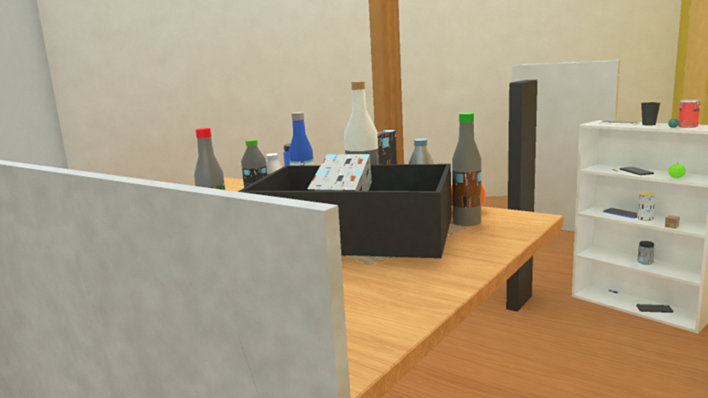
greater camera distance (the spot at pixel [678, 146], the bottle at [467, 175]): the spot at pixel [678, 146]
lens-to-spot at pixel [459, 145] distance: 110.9 cm
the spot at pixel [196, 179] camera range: 110.6 cm
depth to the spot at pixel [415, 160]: 120.8 cm
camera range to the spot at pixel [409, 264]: 93.7 cm
